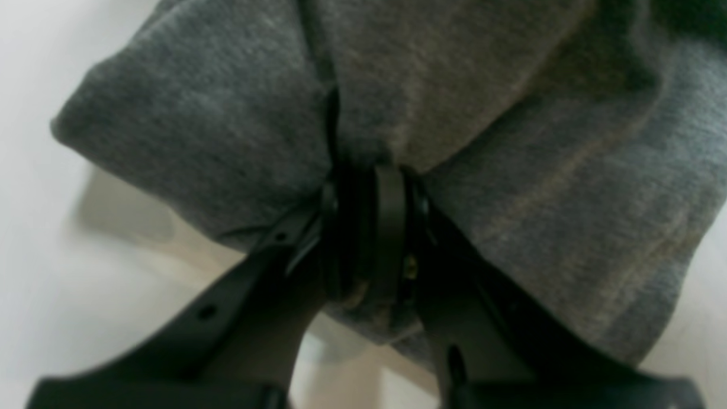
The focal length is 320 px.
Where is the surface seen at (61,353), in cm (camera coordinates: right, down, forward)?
(-10.6, 5.3, 11.3)

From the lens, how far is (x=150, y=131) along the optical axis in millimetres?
98

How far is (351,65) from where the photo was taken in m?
0.101

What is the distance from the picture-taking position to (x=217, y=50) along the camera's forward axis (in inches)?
3.91

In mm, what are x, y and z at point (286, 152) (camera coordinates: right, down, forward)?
(-25, -17, 104)

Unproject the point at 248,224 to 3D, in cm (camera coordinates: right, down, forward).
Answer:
(-3.7, 0.7, 10.6)

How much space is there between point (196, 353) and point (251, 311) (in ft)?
0.039

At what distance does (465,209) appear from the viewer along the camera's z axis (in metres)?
0.117

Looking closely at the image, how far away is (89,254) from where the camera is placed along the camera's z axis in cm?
11.4

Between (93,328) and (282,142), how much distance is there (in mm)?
94

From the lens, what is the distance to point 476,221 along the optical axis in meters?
0.115

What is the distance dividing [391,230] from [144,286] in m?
0.092

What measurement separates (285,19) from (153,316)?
0.362ft

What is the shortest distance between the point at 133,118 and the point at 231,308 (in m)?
0.072

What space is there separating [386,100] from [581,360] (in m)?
0.083

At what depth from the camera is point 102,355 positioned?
0.375 ft

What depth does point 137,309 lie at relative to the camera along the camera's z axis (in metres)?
0.114

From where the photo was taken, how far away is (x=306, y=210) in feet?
0.305
